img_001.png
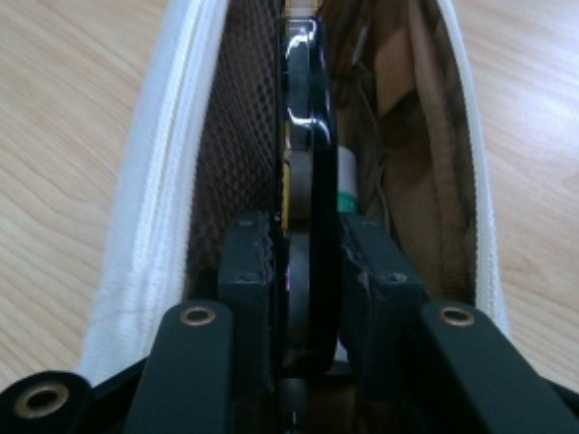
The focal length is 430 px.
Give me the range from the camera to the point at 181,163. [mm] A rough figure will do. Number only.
92
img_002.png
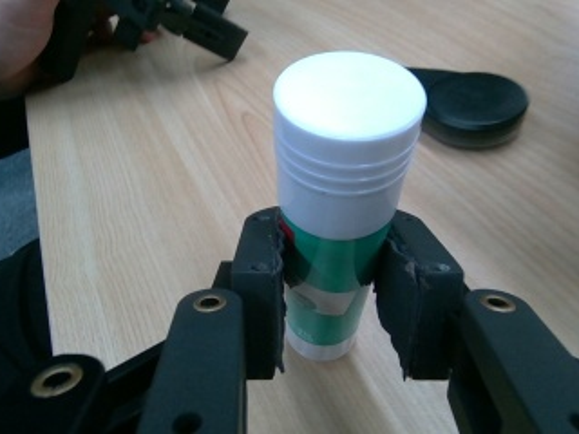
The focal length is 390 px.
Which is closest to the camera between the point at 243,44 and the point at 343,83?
point at 343,83
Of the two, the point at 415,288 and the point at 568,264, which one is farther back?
point at 568,264
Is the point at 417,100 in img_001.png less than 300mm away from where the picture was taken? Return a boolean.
true
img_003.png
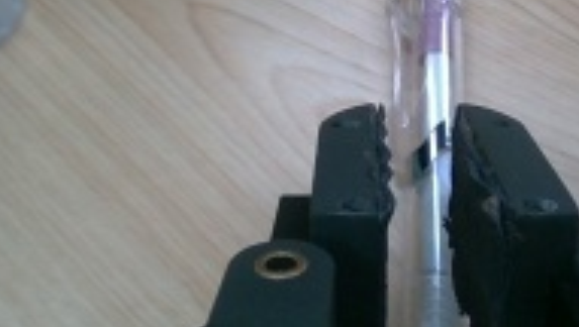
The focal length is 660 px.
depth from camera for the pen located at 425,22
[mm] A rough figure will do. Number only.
125
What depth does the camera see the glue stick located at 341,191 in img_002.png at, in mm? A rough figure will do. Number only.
69
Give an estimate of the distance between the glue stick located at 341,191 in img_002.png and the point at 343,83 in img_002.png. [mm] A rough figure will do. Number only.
19
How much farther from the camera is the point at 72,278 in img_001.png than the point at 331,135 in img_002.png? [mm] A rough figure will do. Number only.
130
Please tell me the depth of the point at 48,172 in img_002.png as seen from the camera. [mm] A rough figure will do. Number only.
234
